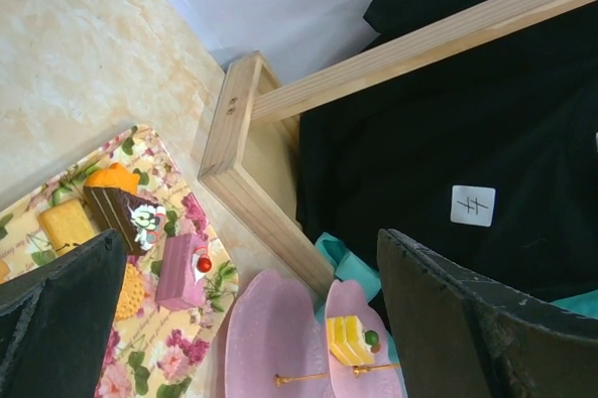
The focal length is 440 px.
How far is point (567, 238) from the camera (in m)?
0.501
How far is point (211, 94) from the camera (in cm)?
59.3
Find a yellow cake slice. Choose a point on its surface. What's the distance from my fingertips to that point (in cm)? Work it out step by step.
Where the fingertips would meet: at (250, 240), depth ≈ 14.9 cm
Yellow cake slice: at (345, 332), depth ≈ 42.0 cm
Forward = object depth - fingertip depth = 42.0 - 14.9 = 27.1 cm
Right of the fingertips ≈ 9.2 cm
Down from the fingertips ≈ 12.4 cm
Straight-line distance = √(forward² + right² + down²) = √(27.1² + 9.2² + 12.4²) = 31.2 cm
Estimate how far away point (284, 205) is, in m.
0.680
